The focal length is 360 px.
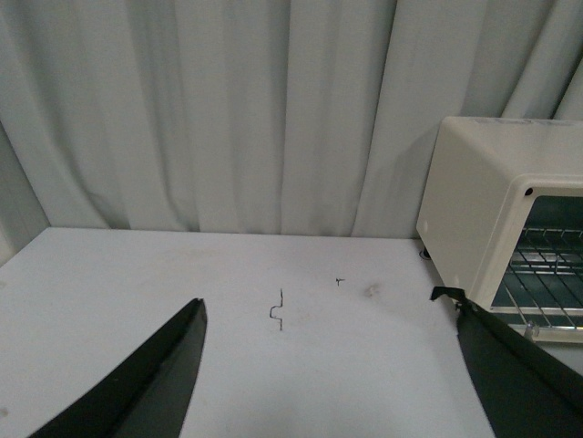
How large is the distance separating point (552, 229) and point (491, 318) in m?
0.504

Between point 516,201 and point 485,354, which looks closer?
point 485,354

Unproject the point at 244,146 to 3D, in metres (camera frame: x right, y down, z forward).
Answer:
(-0.063, -0.106, 0.496)

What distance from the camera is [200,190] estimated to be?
53.4 cm

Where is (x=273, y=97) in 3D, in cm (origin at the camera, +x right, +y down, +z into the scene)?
(-2.2, -16.0, 45.8)

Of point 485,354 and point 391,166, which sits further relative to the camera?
point 391,166

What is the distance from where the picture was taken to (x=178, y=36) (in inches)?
16.46

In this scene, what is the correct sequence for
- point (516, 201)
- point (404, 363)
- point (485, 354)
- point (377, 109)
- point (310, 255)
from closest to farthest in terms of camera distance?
point (485, 354), point (516, 201), point (404, 363), point (377, 109), point (310, 255)

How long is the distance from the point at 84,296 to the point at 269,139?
313mm

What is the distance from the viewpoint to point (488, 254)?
0.346m

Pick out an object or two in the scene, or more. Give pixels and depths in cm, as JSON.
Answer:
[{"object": "oven", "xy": [482, 209], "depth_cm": 35.9}]

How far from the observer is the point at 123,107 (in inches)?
18.27

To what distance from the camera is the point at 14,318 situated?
425 mm

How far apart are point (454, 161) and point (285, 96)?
220mm

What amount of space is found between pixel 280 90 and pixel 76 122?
0.927ft

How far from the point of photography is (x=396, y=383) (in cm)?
36.2

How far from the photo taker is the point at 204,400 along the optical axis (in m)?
0.340

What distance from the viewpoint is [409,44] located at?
1.352 ft
